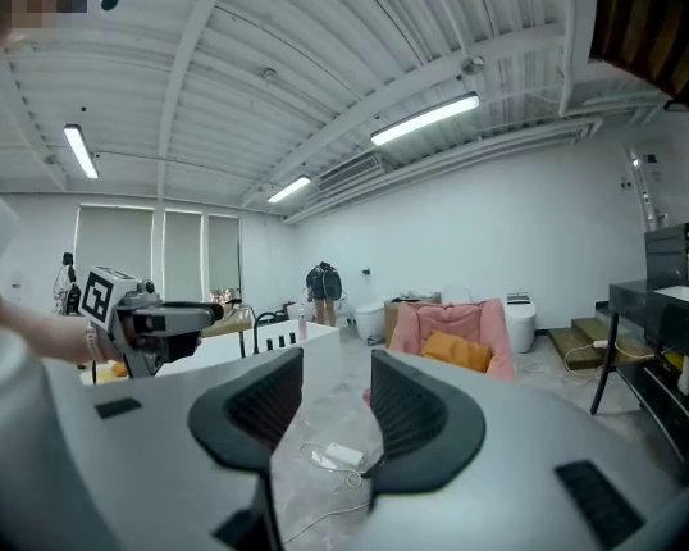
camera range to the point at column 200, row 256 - 351.7 cm
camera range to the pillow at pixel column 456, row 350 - 88.6 cm
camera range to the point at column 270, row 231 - 465.2 cm
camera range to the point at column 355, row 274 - 391.0 cm
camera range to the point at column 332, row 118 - 185.0 cm
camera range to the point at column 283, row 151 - 239.9 cm
